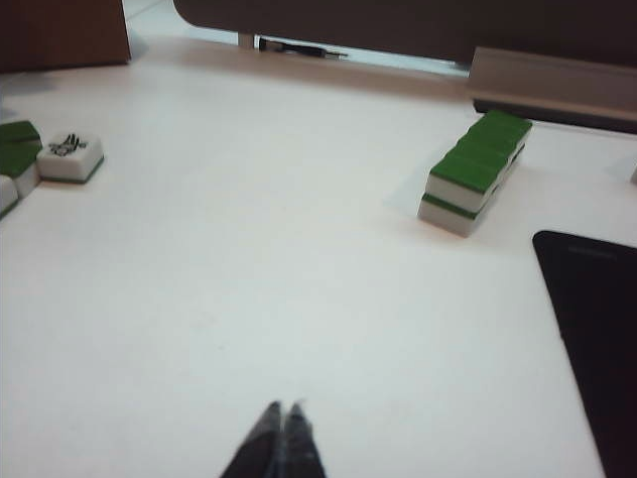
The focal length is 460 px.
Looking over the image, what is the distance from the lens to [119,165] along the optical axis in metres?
0.387

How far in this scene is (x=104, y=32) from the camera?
54.1 cm

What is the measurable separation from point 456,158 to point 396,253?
0.315ft

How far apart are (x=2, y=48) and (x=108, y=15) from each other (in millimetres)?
117

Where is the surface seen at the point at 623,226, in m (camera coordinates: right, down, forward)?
(0.261, -0.011, 0.389)

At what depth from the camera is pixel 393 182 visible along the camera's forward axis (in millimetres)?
412

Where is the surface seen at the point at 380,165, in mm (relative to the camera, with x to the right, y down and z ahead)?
(59, -70, 434)

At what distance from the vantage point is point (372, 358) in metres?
0.254

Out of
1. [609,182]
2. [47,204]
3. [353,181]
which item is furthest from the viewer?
[609,182]

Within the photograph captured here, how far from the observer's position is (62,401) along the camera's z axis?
0.218m

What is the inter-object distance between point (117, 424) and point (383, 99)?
1.561ft

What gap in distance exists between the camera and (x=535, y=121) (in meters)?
0.563

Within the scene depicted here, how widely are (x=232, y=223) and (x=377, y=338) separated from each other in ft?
0.464

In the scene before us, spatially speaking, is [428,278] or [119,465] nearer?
[119,465]

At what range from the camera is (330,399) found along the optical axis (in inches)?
9.10

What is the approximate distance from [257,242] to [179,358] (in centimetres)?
10.7

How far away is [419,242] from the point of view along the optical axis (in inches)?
13.54

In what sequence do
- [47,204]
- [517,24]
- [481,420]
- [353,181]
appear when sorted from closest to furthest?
[481,420] < [47,204] < [353,181] < [517,24]

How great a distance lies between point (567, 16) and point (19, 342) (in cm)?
68.2

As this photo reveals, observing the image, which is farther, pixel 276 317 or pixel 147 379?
pixel 276 317

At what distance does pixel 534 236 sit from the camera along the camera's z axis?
1.177 ft

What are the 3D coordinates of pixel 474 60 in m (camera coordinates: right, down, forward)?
(0.208, -0.239, 0.611)

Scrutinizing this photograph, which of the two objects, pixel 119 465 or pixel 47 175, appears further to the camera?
pixel 47 175
